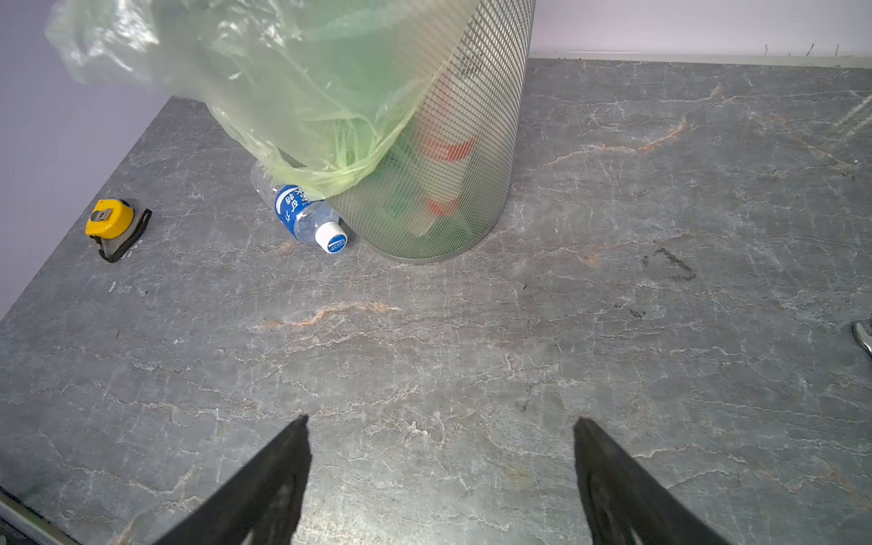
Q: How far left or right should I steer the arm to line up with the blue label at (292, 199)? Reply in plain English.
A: The left/right gap between the gripper fingers and the blue label at (292, 199) measures 17.8 cm to the left.
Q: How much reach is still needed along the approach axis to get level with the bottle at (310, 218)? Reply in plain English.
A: Along the gripper's pointing direction, the bottle at (310, 218) lies ahead of the fingertips by 28.1 cm.
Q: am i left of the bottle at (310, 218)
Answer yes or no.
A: No.
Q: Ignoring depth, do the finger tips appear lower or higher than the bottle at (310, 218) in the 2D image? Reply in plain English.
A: The finger tips are lower in the 2D image.
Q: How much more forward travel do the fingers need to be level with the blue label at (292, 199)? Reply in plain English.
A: Measured along the approach axis, the fingertips are short of the blue label at (292, 199) by 28.9 cm.
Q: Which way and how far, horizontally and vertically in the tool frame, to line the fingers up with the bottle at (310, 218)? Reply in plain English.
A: In the tool frame, pointing the fingers straight at the bottle at (310, 218) calls for a shift of 15.8 cm to the left and 2.7 cm down.
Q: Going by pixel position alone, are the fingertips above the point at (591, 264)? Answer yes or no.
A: No.
